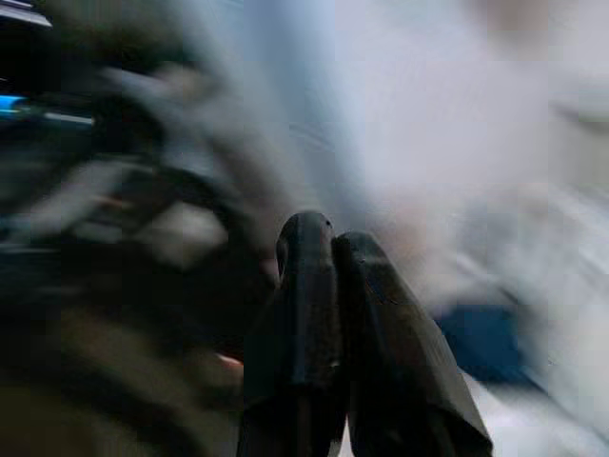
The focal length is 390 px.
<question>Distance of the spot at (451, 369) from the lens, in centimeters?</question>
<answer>6.1 cm</answer>
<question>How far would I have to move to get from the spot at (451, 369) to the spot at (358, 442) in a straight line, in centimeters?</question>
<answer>2.0 cm</answer>
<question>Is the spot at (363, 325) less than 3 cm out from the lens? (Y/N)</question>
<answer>N</answer>
